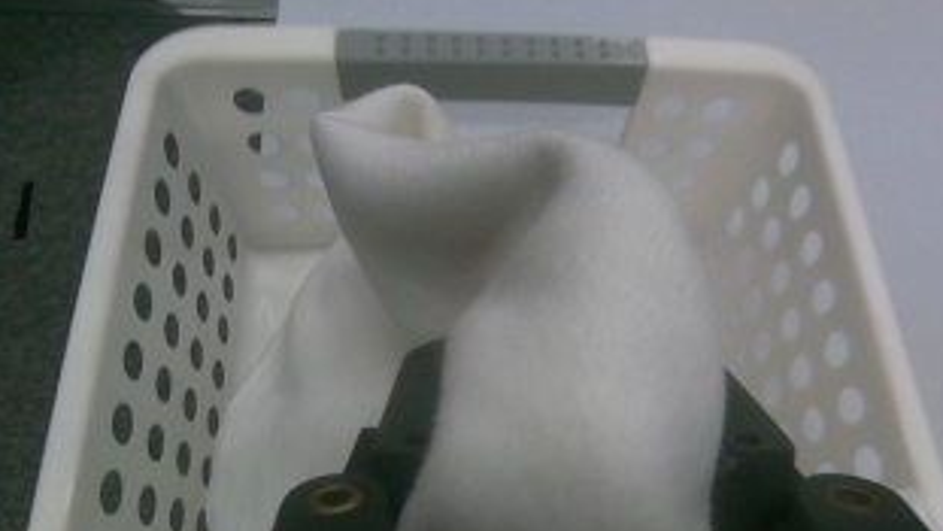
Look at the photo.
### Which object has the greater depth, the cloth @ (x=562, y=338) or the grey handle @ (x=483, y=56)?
Of the cloth @ (x=562, y=338) and the grey handle @ (x=483, y=56), the camera is farther from the grey handle.

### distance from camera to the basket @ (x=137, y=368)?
The basket @ (x=137, y=368) sits 14.1 cm from the camera.

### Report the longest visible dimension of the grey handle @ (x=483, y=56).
From one end to the other, the grey handle @ (x=483, y=56) is roughly 7.8 cm.

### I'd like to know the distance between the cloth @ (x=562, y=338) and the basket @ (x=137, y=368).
A string stretched from the cloth @ (x=562, y=338) to the basket @ (x=137, y=368) would measure 10.7 cm.

